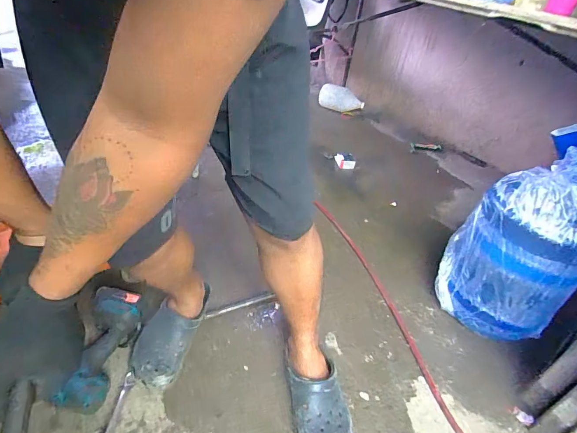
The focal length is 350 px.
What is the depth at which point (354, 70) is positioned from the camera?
1.912 metres

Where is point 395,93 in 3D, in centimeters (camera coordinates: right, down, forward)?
(57.0, -66.4, 182.6)

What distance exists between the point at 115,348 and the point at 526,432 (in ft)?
2.833

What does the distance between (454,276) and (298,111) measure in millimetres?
708

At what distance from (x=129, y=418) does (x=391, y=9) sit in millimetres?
1876

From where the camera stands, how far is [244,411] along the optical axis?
0.707 metres

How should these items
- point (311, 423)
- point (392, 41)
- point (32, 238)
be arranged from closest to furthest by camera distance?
point (32, 238)
point (311, 423)
point (392, 41)

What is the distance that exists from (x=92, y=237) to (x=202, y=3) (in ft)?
0.708

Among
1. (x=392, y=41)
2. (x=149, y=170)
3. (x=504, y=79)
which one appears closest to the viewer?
(x=149, y=170)

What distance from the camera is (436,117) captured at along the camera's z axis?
1.766 meters

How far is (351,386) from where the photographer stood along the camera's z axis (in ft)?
2.554

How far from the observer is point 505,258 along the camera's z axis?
0.792 m

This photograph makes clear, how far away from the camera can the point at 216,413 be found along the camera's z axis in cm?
69.5

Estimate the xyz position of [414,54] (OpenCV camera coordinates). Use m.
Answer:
(0.626, -0.806, 1.689)

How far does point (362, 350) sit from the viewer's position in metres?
0.845

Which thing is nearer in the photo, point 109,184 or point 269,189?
point 109,184

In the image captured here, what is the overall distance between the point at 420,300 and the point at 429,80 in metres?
1.197

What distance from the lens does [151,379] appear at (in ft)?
2.248

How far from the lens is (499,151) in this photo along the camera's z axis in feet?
5.115

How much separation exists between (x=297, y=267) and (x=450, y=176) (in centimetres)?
136.2

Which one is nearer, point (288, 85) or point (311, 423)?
point (288, 85)

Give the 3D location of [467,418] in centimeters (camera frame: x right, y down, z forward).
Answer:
(37.2, 41.6, 74.8)

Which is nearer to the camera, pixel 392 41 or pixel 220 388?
pixel 220 388
